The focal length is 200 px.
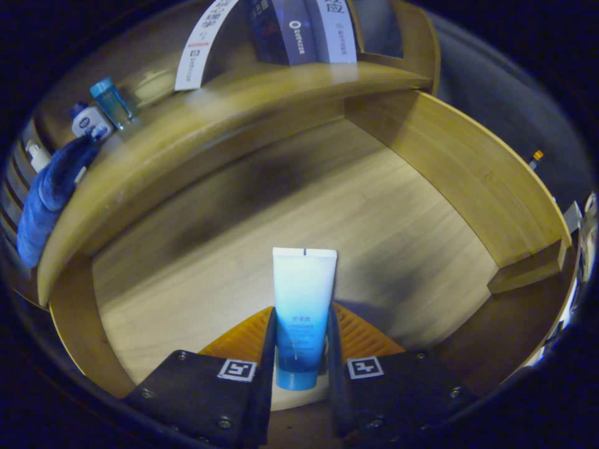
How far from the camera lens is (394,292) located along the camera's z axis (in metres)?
0.148

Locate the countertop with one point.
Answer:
(224, 119)

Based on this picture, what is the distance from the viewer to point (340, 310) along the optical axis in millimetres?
126

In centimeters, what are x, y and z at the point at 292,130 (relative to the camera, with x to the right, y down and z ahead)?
(-1.0, -14.5, 24.7)

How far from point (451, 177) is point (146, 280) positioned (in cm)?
35.4

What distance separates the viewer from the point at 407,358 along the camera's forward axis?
0.059 meters

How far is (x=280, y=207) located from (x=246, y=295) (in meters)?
0.100

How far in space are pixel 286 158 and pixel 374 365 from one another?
0.235 meters

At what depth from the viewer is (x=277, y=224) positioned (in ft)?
0.630

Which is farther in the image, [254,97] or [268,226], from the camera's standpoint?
[268,226]

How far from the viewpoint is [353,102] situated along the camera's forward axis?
21.8 centimetres

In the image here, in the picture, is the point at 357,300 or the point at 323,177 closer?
the point at 357,300

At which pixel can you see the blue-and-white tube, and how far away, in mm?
(303,312), 124 mm

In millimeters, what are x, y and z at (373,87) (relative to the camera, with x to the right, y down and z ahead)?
(54, -119, 112)

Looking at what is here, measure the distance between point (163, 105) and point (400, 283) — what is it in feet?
1.211

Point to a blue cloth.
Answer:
(49, 196)

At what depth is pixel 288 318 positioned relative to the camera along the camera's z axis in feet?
0.404

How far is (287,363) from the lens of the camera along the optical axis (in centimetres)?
11.3

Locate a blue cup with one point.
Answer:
[112, 103]

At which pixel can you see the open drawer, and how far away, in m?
(249, 212), 0.202 m

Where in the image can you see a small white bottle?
(88, 120)

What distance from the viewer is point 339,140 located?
0.236 m
